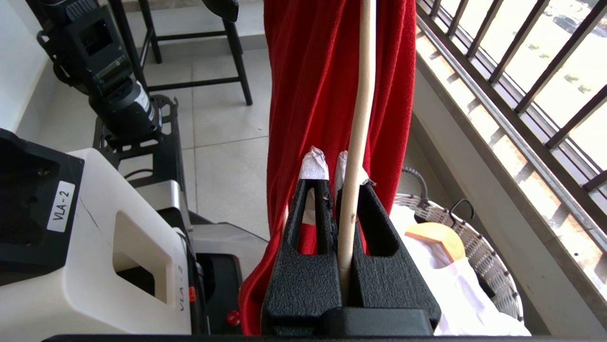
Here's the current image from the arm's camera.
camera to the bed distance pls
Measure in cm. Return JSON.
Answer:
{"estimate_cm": null}
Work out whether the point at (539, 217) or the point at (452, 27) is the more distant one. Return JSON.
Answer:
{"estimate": "point at (452, 27)"}
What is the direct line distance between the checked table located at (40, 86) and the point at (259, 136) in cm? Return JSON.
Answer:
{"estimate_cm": null}
